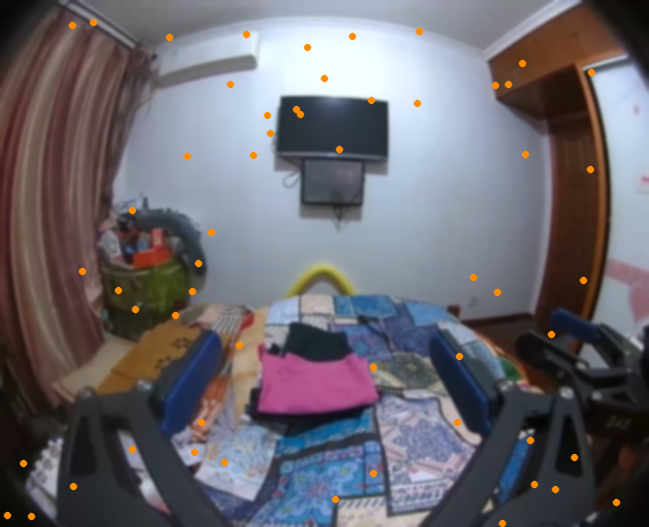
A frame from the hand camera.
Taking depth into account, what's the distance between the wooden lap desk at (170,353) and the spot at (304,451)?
About 1.9 feet.
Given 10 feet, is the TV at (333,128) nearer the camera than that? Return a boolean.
True
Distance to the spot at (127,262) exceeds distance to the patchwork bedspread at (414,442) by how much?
About 2.9 feet.
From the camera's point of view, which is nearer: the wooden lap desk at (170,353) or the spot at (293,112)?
The wooden lap desk at (170,353).
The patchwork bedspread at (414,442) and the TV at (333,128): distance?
About 5.4 feet.
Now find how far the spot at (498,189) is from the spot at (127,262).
About 9.1 feet.
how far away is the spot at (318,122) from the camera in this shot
About 4.7 feet.
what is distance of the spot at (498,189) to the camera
About 5.4 feet.
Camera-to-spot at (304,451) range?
About 1.2 feet.
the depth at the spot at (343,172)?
About 5.0 feet.
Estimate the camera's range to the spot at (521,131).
About 5.0 feet.
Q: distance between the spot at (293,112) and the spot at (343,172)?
About 1.8 feet.
